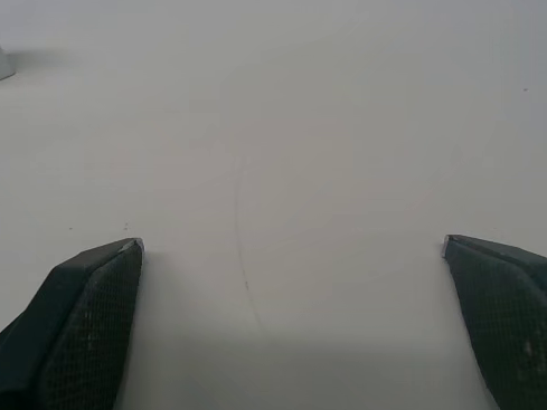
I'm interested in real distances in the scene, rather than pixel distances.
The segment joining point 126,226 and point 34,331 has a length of 5.0 cm.
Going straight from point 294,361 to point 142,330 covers 3.3 cm.
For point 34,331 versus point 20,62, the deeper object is point 20,62.
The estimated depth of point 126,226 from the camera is 10.9 cm.
